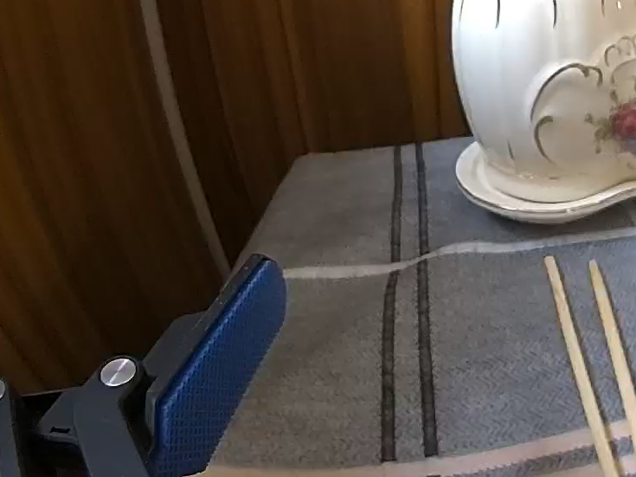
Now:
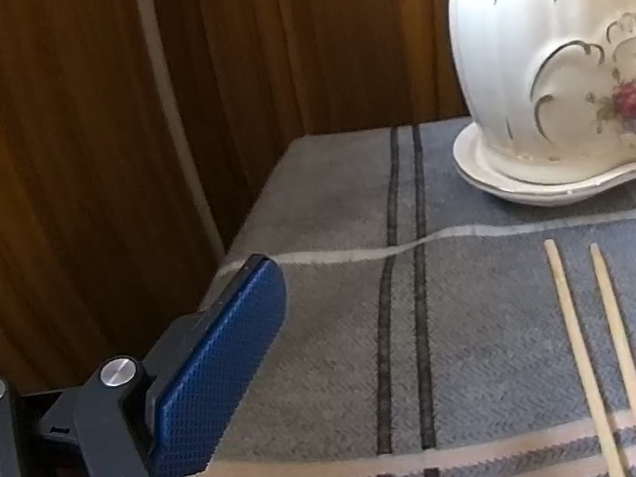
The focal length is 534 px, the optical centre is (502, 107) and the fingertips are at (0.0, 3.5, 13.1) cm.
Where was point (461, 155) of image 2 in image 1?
[463, 174]
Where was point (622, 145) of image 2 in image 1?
[620, 165]
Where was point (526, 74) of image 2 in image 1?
[527, 95]
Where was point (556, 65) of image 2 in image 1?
[556, 87]
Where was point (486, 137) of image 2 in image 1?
[488, 156]
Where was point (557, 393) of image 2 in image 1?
[555, 404]
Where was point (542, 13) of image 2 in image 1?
[542, 37]
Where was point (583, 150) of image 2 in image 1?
[582, 169]
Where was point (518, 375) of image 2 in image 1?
[518, 386]
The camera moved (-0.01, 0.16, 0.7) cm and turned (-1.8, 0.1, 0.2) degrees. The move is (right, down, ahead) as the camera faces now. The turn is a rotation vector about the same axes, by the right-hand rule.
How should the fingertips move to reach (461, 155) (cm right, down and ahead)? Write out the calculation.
In image 1: (463, 174)
Lens distortion: small
Corrected for the turn = (463, 174) rotated by (1.8, -0.1, -0.2) degrees = (462, 157)
Shift in y = 157 - 155 = 2 px, too small to triangulate
Depth by eye ~ 27.5 cm
Right of the camera = (x - centre x) * depth / focal length = (461 - 502) * 27.5 / 534 = -2.1 cm
Down from the camera = (y - centre y) * depth / focal length = (155 - 107) * 27.5 / 534 = 2.5 cm
From the fingertips = (right, down, depth) - fingertips = (-2.1, 2.5, 27.5) - (0.0, 3.5, 13.1) = (-2.1, -1.0, 14.4) cm
Between the fingers? no
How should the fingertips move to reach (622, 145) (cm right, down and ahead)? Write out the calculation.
In image 1: (620, 165)
Lens distortion: small
Corrected for the turn = (620, 165) rotated by (1.8, -0.1, -0.2) degrees = (619, 148)
Shift in x = 619 - 622 = -3 px, too small to triangulate
Depth by eye ~ 24.7 cm
Right of the camera ~ 5.7 cm
Down from the camera ~ 1.8 cm
From the fingertips = (right, down, depth) - fingertips = (5.7, 1.8, 24.7) - (0.0, 3.5, 13.1) = (5.7, -1.7, 11.6) cm
Between the fingers? no
